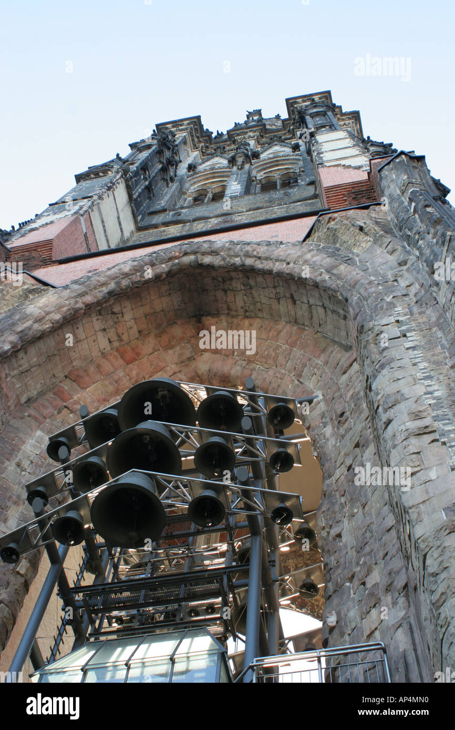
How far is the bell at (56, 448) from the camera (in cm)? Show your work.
Endpoints: (58, 437), (58, 462)
Physical span ~ 28.1 cm
Span in the image = 462 - 437 = 25 px
Focal length ~ 700 px
Distance from the camera = focal length * physical span / span in the image = 700 * 28.1 / 25 = 786.8 cm
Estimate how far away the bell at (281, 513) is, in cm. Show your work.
Endpoints: (274, 507), (289, 523)
Physical span ~ 22.1 cm
Span in the image = sqrt((289 - 274)**2 + (523 - 507)**2) = 22 px
Distance from the camera = focal length * physical span / span in the image = 700 * 22.1 / 22 = 703.2 cm
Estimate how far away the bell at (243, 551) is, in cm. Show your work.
Endpoints: (245, 539), (243, 564)
Physical span ~ 30.5 cm
Span in the image = sqrt((245 - 243)**2 + (564 - 539)**2) = 25 px
Distance from the camera = focal length * physical span / span in the image = 700 * 30.5 / 25 = 854.0 cm
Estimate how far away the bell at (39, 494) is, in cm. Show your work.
Endpoints: (26, 497), (48, 497)
Physical span ~ 23.1 cm
Span in the image = 48 - 26 = 22 px
Distance from the camera = focal length * physical span / span in the image = 700 * 23.1 / 22 = 735.0 cm
